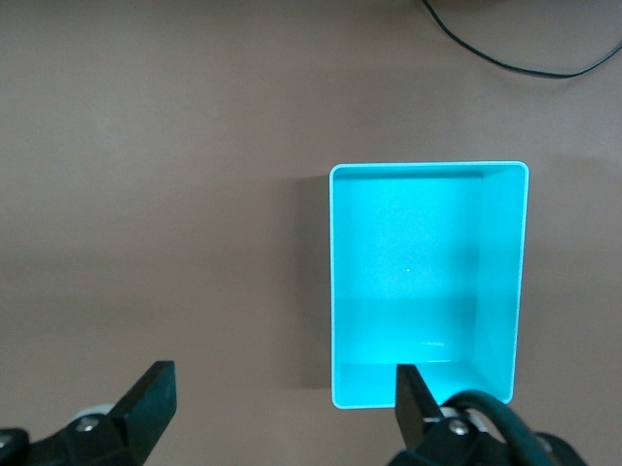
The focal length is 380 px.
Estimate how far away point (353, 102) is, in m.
0.534
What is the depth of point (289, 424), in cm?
60.9
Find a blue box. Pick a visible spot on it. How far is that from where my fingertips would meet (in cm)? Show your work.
Where the fingertips would meet: pixel (288, 371), depth ≈ 16.4 cm
Blue box: pixel (429, 235), depth ≈ 56.2 cm
Forward = object depth − fingertip depth = 56.2 − 16.4 = 39.8 cm
Right of the fingertips ≈ 18.4 cm
Down from the fingertips ≈ -5.8 cm
Straight-line distance = √(forward² + right² + down²) = √(39.8² + 18.4² + (-5.8)²) = 44.2 cm
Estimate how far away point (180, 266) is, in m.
0.569
